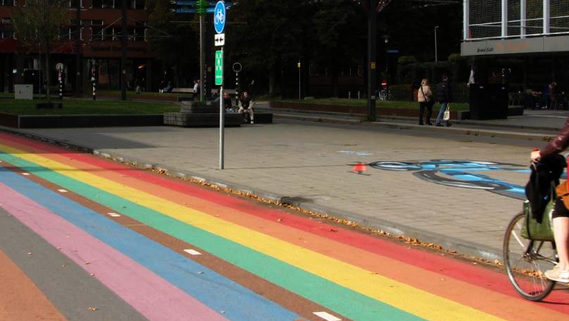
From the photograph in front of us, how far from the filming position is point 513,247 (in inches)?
284

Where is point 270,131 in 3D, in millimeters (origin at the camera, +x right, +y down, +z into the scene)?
(-449, -910, 29169)

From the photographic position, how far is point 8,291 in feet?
23.5

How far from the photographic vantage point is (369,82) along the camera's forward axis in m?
34.1

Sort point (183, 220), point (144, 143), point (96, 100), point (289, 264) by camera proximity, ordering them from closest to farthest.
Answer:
point (289, 264), point (183, 220), point (144, 143), point (96, 100)

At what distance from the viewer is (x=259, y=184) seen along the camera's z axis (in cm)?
1402

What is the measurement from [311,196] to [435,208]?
76.6 inches

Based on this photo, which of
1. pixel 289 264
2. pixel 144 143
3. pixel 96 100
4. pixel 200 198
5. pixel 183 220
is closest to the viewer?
pixel 289 264

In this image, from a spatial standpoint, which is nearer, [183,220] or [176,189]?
[183,220]

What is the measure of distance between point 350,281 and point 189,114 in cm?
2293

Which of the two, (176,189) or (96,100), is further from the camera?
(96,100)

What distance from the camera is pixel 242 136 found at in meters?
26.1

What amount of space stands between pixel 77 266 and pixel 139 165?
9.86 m

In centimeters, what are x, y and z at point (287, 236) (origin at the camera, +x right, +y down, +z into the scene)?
(3, 80, 989)

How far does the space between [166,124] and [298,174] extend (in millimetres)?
16353

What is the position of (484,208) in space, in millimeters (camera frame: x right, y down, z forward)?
(2439, 581, 11443)

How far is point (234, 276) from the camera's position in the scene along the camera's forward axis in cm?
776

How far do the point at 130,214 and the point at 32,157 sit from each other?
29.5ft

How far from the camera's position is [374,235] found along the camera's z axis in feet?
32.7

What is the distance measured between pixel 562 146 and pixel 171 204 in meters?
7.00

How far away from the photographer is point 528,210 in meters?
6.82

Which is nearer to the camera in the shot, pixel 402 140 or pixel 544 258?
pixel 544 258

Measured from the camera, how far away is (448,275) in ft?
25.8
